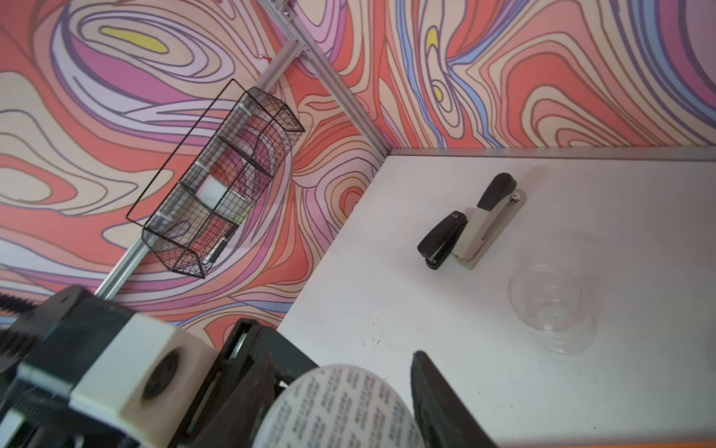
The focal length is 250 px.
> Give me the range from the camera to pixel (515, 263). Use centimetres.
about 38.1 centimetres
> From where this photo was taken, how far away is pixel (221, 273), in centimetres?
about 65.9 centimetres
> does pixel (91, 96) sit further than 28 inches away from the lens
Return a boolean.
false
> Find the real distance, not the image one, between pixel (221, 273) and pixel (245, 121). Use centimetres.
about 36.4 centimetres
